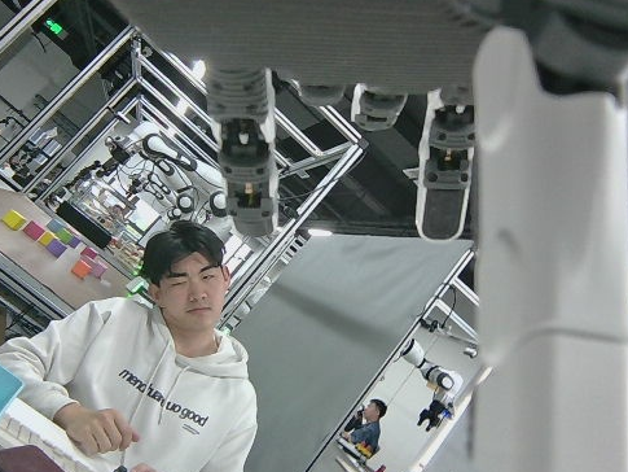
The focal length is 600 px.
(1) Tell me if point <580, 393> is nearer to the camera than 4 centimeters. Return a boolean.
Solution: False
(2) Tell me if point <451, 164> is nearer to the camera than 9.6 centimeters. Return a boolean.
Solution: False
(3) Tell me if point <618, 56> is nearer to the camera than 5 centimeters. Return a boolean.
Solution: False
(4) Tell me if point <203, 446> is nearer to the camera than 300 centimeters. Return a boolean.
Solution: True
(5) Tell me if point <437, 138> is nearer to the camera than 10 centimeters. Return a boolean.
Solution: False
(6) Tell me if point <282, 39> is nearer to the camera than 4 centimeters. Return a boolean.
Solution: False
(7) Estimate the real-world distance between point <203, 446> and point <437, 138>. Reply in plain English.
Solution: Roughly 126.2 centimeters in a straight line.
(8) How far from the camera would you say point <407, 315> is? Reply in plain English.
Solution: Around 250.9 centimeters.
